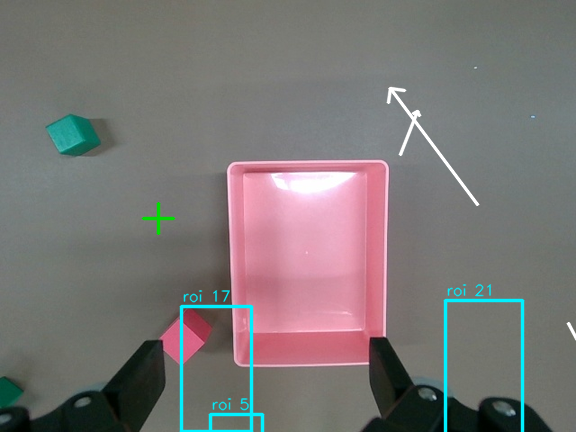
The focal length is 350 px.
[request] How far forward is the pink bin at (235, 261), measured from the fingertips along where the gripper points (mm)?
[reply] 381
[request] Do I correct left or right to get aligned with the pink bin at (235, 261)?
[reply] left
